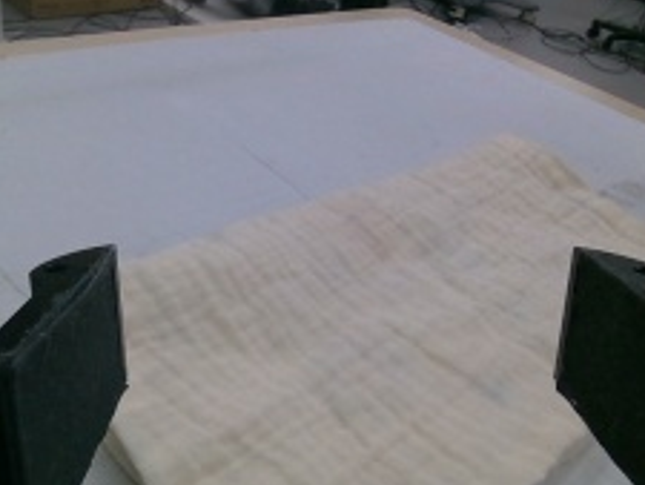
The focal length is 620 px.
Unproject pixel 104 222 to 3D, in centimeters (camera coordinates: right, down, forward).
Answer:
(-9.4, -0.9, 26.1)

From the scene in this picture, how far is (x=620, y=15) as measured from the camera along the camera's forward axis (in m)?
3.895

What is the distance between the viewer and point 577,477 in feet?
0.670

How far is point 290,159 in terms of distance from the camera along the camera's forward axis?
340 mm

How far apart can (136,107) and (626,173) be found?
0.310 m

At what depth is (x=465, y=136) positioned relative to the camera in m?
0.411

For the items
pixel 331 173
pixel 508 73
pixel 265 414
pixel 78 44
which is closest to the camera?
pixel 265 414

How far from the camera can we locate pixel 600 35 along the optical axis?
3504 millimetres

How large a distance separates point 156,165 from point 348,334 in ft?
0.451

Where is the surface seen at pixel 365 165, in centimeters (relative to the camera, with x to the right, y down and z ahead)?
(2.3, -4.3, 35.1)

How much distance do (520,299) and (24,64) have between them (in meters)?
0.313

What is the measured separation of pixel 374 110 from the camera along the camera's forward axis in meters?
0.417

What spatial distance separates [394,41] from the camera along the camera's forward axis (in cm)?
55.3

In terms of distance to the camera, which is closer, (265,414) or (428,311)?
(265,414)

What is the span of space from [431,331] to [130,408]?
0.391 ft

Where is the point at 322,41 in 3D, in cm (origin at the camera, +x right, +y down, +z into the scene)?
(-0.1, -16.4, 51.4)

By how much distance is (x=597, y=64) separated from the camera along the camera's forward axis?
10.137 ft

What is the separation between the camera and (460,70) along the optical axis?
524 mm

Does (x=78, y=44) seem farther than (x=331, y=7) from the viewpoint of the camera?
No

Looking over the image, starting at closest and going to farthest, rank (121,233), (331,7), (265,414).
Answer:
(265,414) < (121,233) < (331,7)

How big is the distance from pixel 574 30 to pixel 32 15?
9.107ft

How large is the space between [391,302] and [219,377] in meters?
0.083
